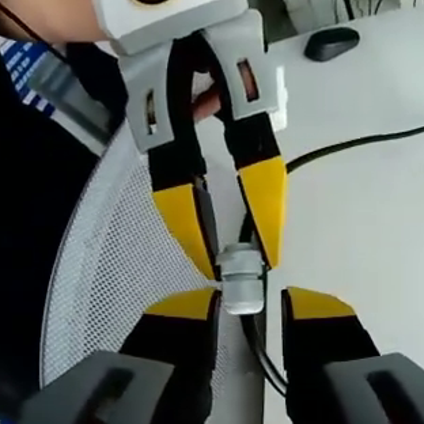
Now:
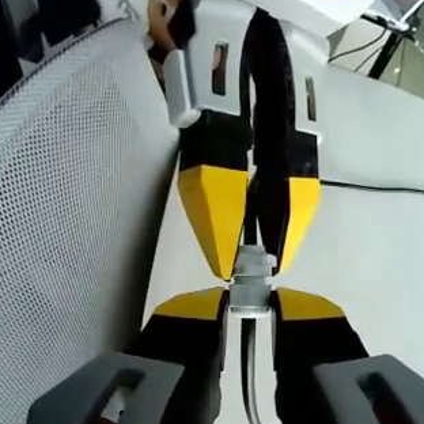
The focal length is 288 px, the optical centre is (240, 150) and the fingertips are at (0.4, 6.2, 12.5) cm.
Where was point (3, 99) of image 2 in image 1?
[84, 191]
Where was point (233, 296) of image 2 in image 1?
[225, 294]
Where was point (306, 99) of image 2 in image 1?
[242, 84]
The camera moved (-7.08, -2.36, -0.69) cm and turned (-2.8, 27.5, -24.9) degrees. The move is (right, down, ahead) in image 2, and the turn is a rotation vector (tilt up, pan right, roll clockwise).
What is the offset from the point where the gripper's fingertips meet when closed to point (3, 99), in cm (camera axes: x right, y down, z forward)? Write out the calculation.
Match in image 1: (84, 191)
Lens distortion: too large to triangulate
Estimated depth ~ 15.0 cm
Right of the camera ~ -16.8 cm
Down from the camera ~ -3.6 cm
From the fingertips = (right, down, depth) - fingertips = (-16.8, -3.6, 15.0) - (0.4, 6.2, 12.5) = (-17.2, -9.8, 2.5) cm
Between the fingers? no
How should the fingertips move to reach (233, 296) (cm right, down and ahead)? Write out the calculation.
Match in image 1: (225, 294)
Lens distortion: significant, but it mostly cancels in the depth
Corrected for the turn = (225, 294) rotated by (2.8, -27.5, 24.9) degrees = (4, 249)
Disparity in x = 4 - 233 = -229 px
Pixels from centre = 4 - 240 = -236 px
Depth = (focal length * move right - pixels from centre * move ahead) / disparity = (288 * (-7.08) - (-236) * (-0.69)) / (-229) = (-2039.04 - 162.84) / (-229) = -2201.88 / (-229) = 9.6 cm
Right of the camera ~ -0.3 cm
Down from the camera ~ 5.4 cm
From the fingertips = (right, down, depth) - fingertips = (-0.3, 5.4, 9.6) - (0.4, 6.2, 12.5) = (-0.7, -0.8, -2.9) cm
Between the fingers? maybe
